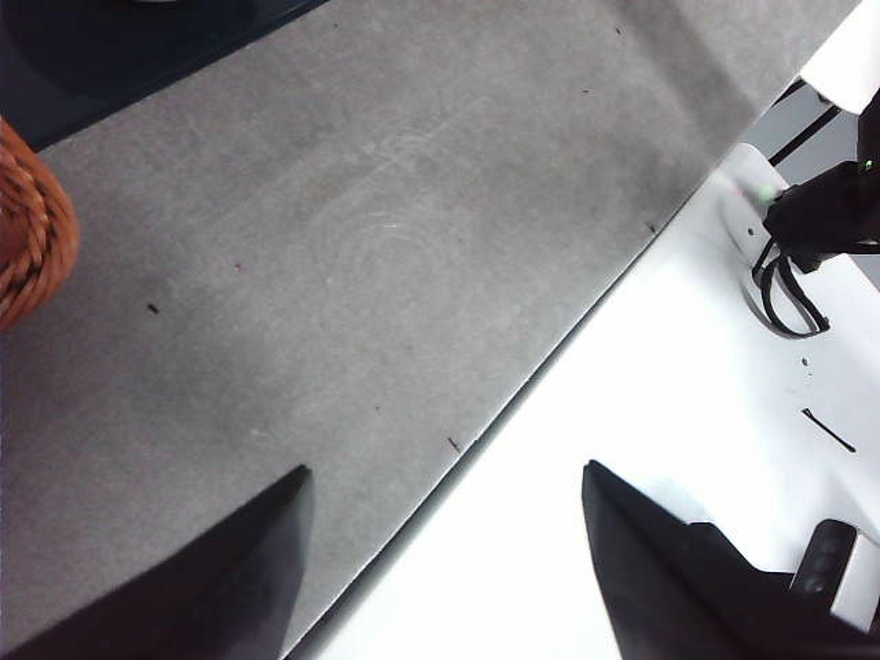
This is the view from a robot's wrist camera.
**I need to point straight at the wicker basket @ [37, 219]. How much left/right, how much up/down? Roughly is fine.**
14 cm left, 3 cm up

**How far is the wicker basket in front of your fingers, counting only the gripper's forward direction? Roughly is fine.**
11 cm

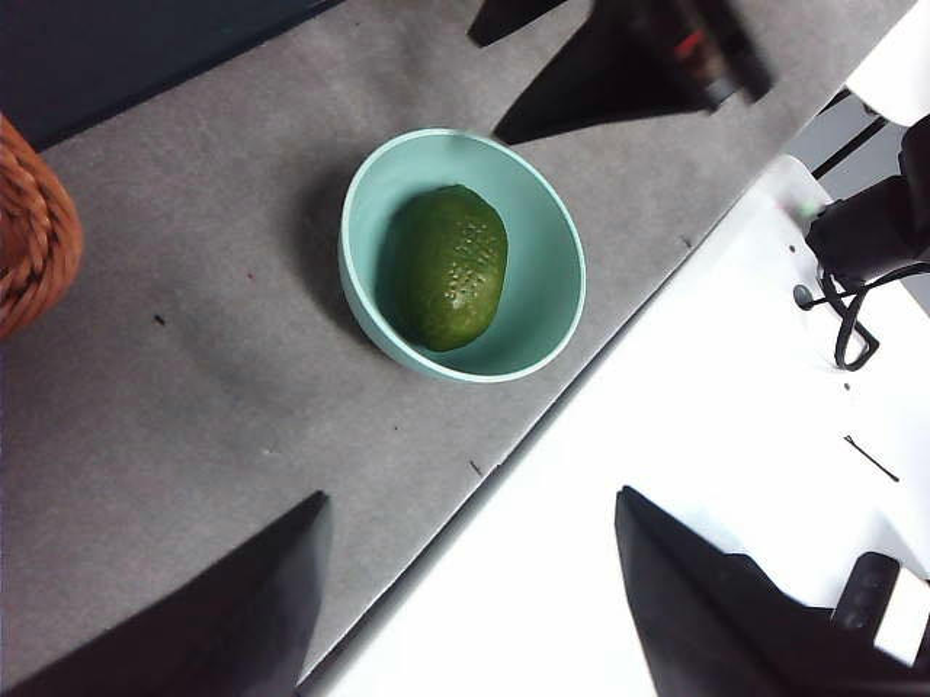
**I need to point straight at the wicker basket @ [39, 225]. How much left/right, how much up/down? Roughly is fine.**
14 cm left, 3 cm up

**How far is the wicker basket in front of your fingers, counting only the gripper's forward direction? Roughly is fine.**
11 cm

